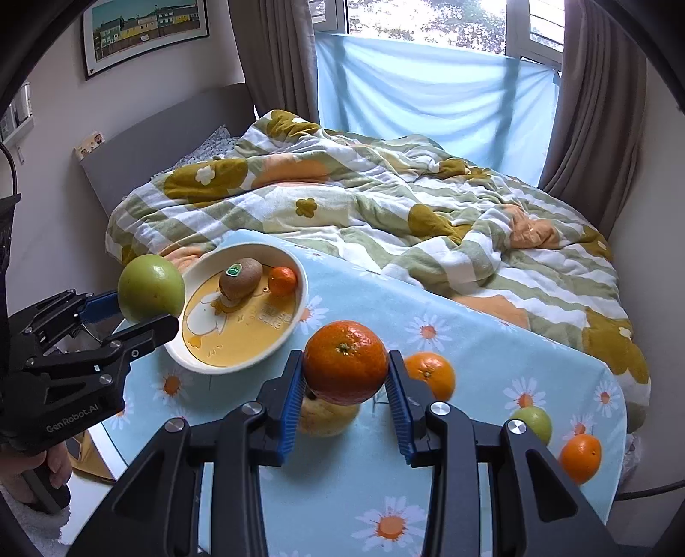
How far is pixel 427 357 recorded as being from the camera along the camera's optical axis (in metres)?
0.224

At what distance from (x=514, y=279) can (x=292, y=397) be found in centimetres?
67.4

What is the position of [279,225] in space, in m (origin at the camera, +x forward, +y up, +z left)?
(0.725, 0.194, 0.183)

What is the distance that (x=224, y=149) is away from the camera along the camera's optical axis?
3.479 ft

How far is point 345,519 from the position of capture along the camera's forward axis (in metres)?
0.169

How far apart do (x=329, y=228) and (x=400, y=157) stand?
496 millimetres

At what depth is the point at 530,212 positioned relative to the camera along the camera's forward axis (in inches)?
29.55

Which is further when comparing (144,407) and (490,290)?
(490,290)

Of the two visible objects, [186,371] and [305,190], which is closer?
[186,371]

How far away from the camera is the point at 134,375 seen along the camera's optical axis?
0.260m

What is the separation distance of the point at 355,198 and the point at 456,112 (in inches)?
35.04

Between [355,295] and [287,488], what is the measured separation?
23.5cm

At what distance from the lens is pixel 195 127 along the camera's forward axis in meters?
1.018

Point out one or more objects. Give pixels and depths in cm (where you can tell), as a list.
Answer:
- kiwi [240,277]: 30.5 cm
- plate [300,274]: 31.0 cm
- small green fruit [533,422]
- orange [346,362]: 9.6 cm

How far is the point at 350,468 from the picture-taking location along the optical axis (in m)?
0.202

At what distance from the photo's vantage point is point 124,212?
2.342ft

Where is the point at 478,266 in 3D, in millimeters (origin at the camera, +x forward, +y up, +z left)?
(532, 59, -302)
